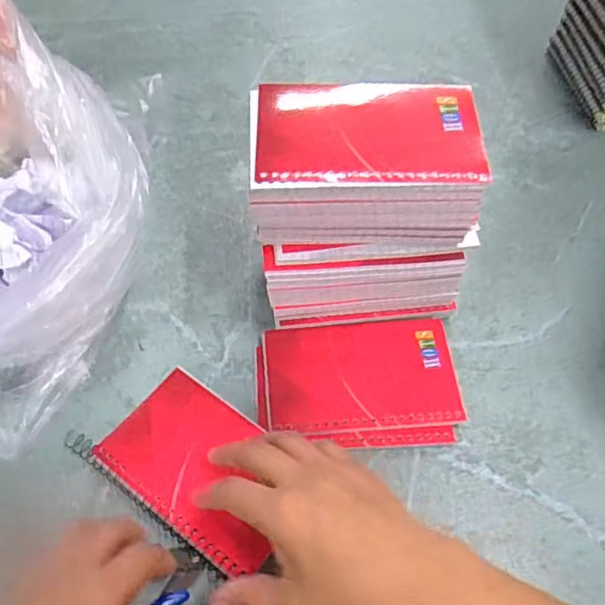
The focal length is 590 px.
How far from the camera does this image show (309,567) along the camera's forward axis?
0.275 metres

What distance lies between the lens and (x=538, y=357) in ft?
1.423

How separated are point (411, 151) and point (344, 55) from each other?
34.1 cm

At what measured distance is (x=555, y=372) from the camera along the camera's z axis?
0.427 m

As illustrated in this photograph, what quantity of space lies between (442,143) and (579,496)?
0.783 ft

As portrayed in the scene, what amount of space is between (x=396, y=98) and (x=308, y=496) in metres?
0.239

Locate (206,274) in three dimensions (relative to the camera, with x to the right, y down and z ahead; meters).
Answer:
(-0.077, -0.022, 0.468)

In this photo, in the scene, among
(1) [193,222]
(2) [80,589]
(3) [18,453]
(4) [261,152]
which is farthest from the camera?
(1) [193,222]

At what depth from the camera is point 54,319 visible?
1.171 feet

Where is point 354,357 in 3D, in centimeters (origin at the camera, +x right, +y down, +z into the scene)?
(3.7, 3.9, 41.8)

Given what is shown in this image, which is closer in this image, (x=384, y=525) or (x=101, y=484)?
(x=384, y=525)

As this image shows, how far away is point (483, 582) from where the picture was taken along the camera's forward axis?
275 millimetres

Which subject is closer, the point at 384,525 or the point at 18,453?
the point at 384,525

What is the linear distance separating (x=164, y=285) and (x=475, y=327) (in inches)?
9.51

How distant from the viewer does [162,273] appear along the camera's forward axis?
0.467m

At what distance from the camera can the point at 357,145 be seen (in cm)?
34.2

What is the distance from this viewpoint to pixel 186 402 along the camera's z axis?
1.308 feet

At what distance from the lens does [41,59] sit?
0.450 metres

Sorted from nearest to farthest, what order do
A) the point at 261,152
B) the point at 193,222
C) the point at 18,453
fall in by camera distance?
the point at 261,152, the point at 18,453, the point at 193,222

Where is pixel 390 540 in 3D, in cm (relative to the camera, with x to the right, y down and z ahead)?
(4.1, 11.3, 27.6)

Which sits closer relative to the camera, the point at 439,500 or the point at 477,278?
the point at 439,500

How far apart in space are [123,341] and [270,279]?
127 millimetres

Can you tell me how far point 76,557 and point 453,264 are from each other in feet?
0.918
